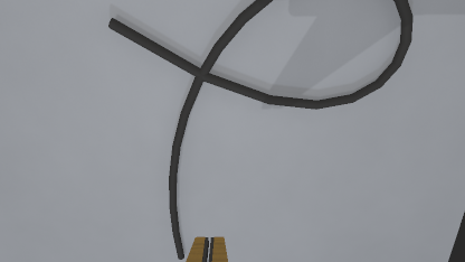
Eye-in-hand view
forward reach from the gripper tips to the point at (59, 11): 7 centimetres
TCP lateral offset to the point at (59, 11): left: 8 centimetres
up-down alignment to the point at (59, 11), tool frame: up: 8 centimetres
